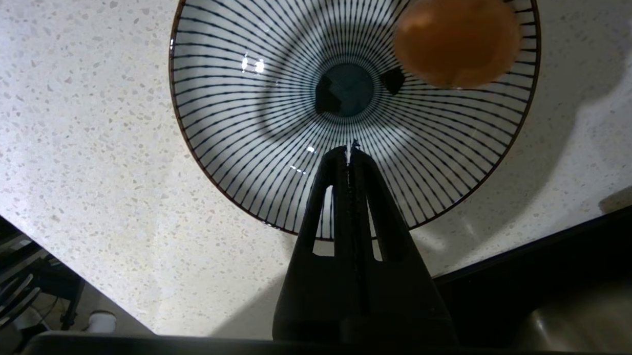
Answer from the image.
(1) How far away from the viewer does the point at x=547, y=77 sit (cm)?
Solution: 19.2 centimetres.
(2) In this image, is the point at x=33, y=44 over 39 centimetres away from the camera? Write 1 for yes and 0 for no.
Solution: 0
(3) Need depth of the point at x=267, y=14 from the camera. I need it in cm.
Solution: 16.7 centimetres.
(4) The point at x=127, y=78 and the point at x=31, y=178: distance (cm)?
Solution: 11.1 centimetres.
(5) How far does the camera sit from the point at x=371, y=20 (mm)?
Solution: 172 millimetres.
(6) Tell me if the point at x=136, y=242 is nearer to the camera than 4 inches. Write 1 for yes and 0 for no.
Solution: 0
